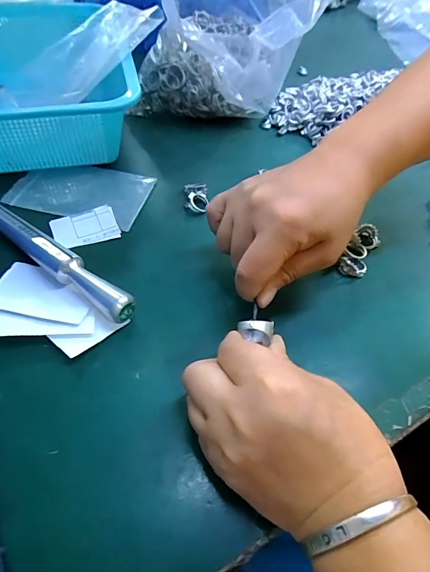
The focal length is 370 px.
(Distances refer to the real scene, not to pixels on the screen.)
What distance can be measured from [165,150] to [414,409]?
0.33 meters

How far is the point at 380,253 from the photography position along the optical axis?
0.33 meters

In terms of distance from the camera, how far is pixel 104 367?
9.33 inches

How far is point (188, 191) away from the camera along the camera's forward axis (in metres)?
0.36

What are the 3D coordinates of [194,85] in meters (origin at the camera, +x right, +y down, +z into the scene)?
(-0.023, -0.215, 0.411)

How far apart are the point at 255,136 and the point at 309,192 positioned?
24.2 centimetres

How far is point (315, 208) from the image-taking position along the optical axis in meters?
0.24

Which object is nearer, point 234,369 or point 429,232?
point 234,369

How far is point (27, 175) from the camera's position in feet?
1.17

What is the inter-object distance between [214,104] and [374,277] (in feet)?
0.85

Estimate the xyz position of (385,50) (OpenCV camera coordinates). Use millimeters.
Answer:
(279, -387, 655)

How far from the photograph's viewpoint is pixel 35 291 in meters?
0.27

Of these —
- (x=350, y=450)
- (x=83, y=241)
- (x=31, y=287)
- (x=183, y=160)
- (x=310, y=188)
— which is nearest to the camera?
(x=350, y=450)

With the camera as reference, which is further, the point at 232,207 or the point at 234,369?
the point at 232,207

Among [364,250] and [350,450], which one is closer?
[350,450]

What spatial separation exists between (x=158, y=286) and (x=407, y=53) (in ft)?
1.85

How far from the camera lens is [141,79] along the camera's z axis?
42.7cm

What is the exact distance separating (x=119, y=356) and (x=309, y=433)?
13.3 centimetres

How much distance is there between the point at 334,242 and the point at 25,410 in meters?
0.22

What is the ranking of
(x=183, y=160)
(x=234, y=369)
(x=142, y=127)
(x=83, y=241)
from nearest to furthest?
(x=234, y=369) → (x=83, y=241) → (x=183, y=160) → (x=142, y=127)

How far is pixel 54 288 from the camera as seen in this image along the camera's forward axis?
27.5cm

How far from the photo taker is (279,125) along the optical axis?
0.45 metres

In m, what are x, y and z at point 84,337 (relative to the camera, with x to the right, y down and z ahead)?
(-0.089, 0.036, 0.246)
